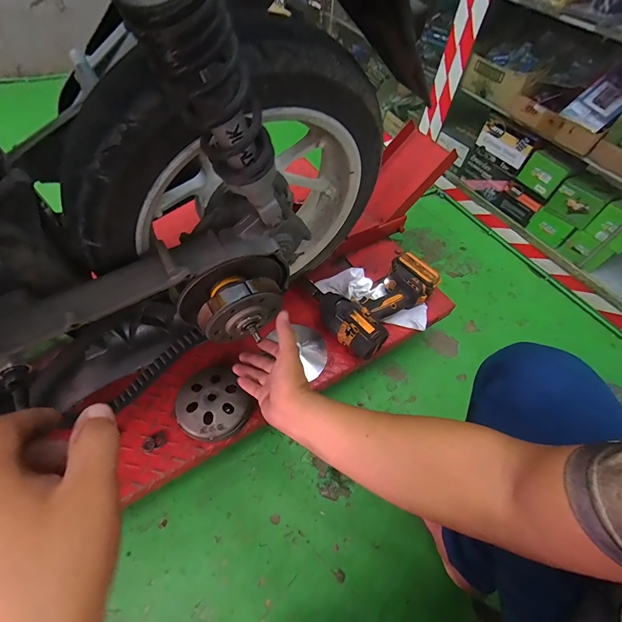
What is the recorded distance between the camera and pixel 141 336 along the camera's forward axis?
515 millimetres

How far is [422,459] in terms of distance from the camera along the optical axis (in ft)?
1.11

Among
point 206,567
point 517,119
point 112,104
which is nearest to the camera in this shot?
point 112,104

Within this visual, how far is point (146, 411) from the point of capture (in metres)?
0.61

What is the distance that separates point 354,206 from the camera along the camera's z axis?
2.036ft

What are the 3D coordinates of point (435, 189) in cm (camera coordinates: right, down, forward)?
(47.7, -46.3, 125.6)

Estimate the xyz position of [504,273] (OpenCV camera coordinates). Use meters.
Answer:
(0.617, -0.121, 1.050)

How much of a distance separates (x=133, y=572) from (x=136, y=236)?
1.920 ft

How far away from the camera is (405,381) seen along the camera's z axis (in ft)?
2.69

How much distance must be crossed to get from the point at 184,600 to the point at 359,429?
1.630 feet

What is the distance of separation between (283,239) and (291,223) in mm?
29

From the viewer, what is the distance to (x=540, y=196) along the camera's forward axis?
96.0 centimetres

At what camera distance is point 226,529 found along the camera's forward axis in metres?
0.63

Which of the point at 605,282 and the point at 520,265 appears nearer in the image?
the point at 605,282

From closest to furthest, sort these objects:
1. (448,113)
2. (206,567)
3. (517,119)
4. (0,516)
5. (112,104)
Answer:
(0,516), (112,104), (206,567), (517,119), (448,113)

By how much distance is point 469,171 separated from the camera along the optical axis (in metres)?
1.13

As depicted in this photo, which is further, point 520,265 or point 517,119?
point 520,265

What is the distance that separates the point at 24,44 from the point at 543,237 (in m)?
2.14

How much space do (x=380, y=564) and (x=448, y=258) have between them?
0.85 meters

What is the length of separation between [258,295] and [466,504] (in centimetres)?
32.0

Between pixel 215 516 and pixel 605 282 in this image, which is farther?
pixel 605 282

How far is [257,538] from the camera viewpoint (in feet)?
2.05

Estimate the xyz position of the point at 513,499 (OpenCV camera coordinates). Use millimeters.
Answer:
(182, 169, 295)
